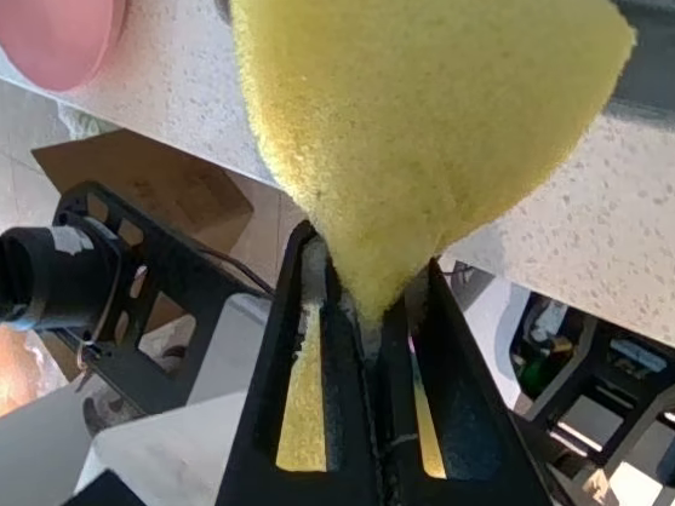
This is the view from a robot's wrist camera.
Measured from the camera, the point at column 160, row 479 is 343 mm away.
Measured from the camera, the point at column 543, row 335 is 1184 mm away.
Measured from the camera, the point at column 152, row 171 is 1723 mm away.
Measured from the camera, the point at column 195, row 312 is 624 mm away.
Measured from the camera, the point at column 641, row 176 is 363 mm away.
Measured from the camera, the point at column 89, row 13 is 573 mm away.
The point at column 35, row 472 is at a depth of 1947 mm.
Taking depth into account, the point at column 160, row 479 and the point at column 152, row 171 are 1449 mm apart.
